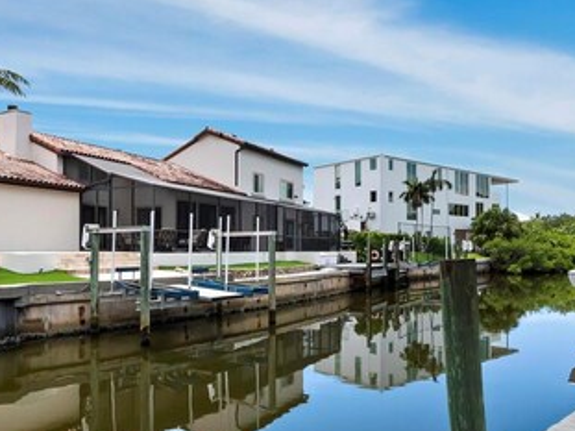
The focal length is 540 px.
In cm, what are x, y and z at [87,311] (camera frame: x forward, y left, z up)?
(1498, 547, -269)

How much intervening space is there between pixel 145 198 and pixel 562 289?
81.0 feet

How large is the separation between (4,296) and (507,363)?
1219cm

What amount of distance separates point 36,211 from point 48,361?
1032 centimetres

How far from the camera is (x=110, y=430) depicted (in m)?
8.19

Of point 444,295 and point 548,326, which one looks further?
point 548,326

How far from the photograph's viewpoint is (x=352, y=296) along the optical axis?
89.2 feet

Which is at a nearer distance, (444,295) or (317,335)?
(444,295)

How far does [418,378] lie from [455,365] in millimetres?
8505

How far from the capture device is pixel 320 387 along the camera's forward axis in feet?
35.7

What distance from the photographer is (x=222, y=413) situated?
906cm

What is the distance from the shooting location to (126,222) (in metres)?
23.0

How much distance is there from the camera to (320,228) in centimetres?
3331

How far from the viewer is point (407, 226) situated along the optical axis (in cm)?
4775

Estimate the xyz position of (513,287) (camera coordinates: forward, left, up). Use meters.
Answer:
(32.17, -13.74, -4.43)

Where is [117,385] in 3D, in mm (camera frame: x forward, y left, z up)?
(10551, 3318, -3369)

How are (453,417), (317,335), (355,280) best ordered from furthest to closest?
(355,280), (317,335), (453,417)

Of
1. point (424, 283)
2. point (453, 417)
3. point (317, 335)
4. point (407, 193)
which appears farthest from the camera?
point (407, 193)

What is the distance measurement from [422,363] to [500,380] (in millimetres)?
2535

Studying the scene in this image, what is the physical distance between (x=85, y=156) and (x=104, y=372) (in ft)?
51.3

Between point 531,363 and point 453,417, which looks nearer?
point 453,417

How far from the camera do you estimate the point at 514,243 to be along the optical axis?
41.3 metres

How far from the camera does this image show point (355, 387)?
1079 cm
